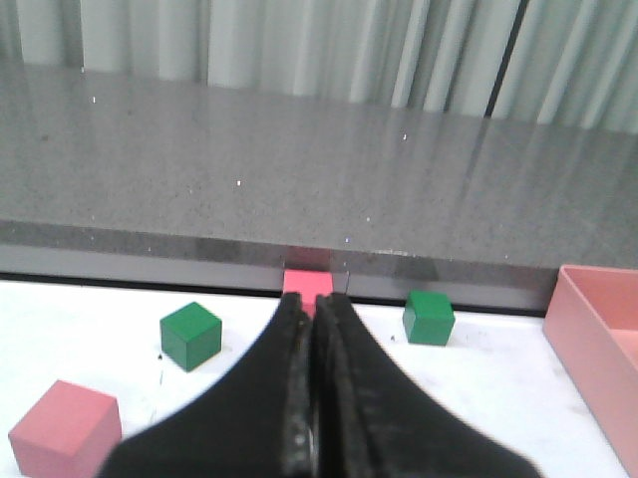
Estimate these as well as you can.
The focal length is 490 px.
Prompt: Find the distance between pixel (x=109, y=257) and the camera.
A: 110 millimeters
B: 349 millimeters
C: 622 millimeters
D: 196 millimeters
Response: C

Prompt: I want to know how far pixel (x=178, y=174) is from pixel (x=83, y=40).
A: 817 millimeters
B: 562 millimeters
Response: B

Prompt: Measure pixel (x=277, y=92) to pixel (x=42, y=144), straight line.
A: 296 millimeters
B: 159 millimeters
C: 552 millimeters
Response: C

